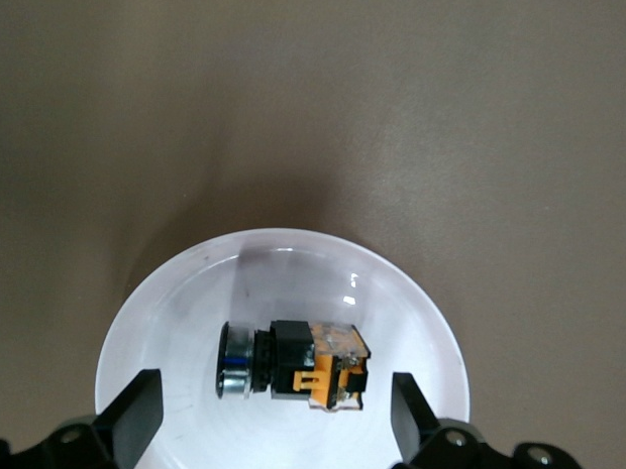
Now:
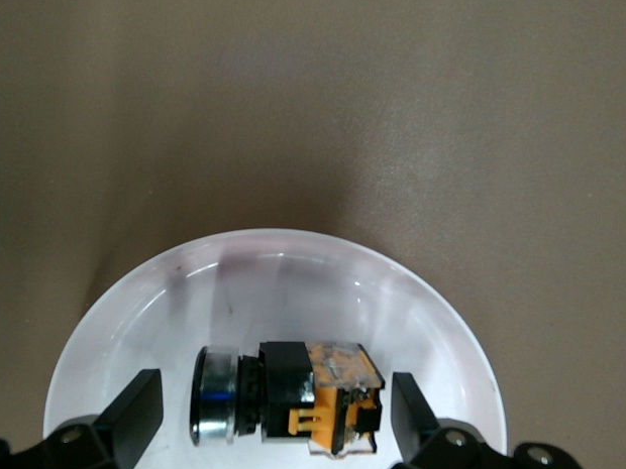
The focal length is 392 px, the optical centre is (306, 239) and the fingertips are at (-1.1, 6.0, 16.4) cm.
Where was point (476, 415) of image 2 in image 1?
[447, 387]
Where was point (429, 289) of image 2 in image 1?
[411, 283]
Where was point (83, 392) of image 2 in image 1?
[126, 358]
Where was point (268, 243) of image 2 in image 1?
[279, 240]
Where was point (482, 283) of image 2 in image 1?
[456, 279]
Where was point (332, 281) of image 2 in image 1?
[332, 272]
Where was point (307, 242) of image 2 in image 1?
[311, 240]
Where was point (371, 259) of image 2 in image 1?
[364, 256]
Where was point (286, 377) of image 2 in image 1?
[293, 347]
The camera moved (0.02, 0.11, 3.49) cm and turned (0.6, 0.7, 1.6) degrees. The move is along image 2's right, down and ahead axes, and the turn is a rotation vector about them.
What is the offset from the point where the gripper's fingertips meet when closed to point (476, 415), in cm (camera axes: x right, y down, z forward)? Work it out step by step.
Match in image 1: (447, 387)
Lens distortion: small
With the camera's turn undone = (447, 387) rotated by (-0.6, -0.7, -1.6) degrees = (446, 387)
Parallax in x = 446 - 476 = -30 px
Pixels from centre = 446 - 306 = 140 px
Depth = (focal length × move right - pixels from centre × move ahead) / parallax = (392 × 0.02 - 140 × 3.49) / (-30) = (7.84 - 488.6) / (-30) = -480.76 / (-30) = 16.0 cm
Right of the camera = (x - centre x) × depth / focal length = (476 - 306) × 16.0 / 392 = 6.9 cm
Down from the camera = (y - centre y) × depth / focal length = (415 - 239) × 16.0 / 392 = 7.2 cm
Offset = (right, down, depth) - fingertips = (6.9, 7.2, 16.0) - (-1.1, 6.0, 16.4) = (8.0, 1.2, -0.4) cm
Would closing now pinch that exact spot? no
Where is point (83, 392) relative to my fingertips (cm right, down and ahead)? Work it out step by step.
Match in image 1: (126, 358)
Lens distortion: small
With the camera's turn undone = (126, 358) rotated by (-0.6, -0.7, -1.6) degrees = (123, 368)
Parallax in x = 123 - 83 = 40 px
Pixels from centre = 123 - 306 = -183 px
Depth = (focal length × move right - pixels from centre × move ahead) / parallax = (392 × 0.02 - (-183) × 3.49) / 40 = (7.84 - (-638.67)) / 40 = 646.51 / 40 = 16.2 cm
Right of the camera = (x - centre x) × depth / focal length = (83 - 306) × 16.2 / 392 = -9.2 cm
Down from the camera = (y - centre y) × depth / focal length = (392 - 239) × 16.2 / 392 = 6.3 cm
Offset = (right, down, depth) - fingertips = (-9.2, 6.3, 16.2) - (-1.1, 6.0, 16.4) = (-8.1, 0.3, -0.2) cm
Would closing now pinch that exact spot? no
